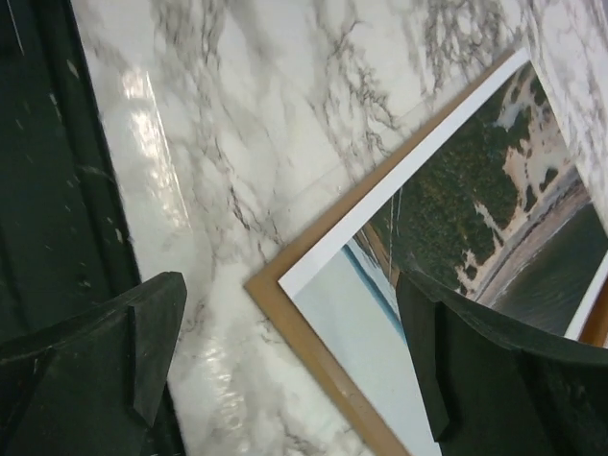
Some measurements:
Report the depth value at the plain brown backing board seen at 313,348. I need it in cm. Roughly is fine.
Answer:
26 centimetres
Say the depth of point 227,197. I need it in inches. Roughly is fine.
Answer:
10 inches
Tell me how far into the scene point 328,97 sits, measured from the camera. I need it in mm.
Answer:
294 millimetres
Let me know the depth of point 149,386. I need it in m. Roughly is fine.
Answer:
0.11 metres
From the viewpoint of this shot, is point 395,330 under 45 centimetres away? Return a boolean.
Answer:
true
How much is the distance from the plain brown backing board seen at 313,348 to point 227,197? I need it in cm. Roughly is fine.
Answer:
12 centimetres
